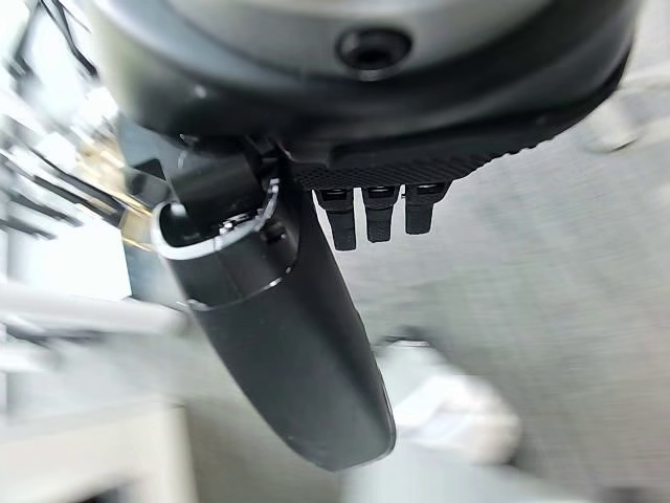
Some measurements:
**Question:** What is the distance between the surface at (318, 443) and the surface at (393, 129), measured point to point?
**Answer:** 9.4 cm

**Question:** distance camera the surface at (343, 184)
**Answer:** 7.8 cm

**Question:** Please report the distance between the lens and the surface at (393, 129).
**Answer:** 5.7 cm

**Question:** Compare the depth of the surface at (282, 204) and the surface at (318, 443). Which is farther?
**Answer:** the surface at (318, 443)

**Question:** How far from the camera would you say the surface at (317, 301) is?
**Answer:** 7.9 cm

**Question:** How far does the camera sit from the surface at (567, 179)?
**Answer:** 62.6 cm

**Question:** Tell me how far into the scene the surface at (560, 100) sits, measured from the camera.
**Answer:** 5.3 cm

